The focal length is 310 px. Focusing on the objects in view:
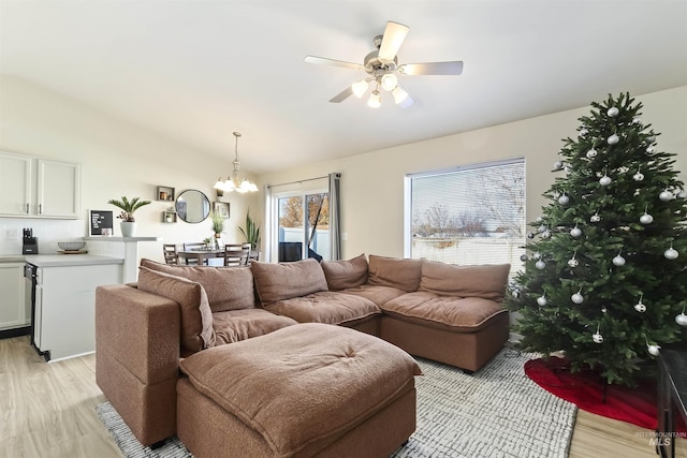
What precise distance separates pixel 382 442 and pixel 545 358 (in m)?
1.72

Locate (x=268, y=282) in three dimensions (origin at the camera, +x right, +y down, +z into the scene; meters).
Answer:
(-0.71, 0.51, 2.97)

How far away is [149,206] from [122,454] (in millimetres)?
4517

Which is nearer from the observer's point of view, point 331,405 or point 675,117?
point 331,405

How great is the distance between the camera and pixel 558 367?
8.80 ft

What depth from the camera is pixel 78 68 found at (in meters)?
3.69

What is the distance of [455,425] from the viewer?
191 centimetres

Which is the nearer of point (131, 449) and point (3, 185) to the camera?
point (131, 449)

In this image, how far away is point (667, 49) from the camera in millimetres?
2254

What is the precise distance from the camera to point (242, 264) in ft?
16.1

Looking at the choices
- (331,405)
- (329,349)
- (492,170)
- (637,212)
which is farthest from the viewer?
(492,170)

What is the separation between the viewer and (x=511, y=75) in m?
2.71

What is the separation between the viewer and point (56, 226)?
429cm

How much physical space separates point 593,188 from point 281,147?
415cm

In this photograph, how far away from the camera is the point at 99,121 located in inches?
186

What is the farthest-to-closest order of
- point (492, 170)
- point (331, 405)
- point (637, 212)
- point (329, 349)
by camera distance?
point (492, 170) > point (637, 212) > point (329, 349) > point (331, 405)

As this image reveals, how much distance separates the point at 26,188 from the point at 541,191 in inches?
237

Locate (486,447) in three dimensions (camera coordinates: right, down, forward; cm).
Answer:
(78, 120, 171)

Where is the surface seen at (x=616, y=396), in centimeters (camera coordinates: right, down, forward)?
(193, 118, 221)

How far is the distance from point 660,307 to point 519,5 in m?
2.14

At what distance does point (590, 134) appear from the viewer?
7.51ft

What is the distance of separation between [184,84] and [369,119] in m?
2.25
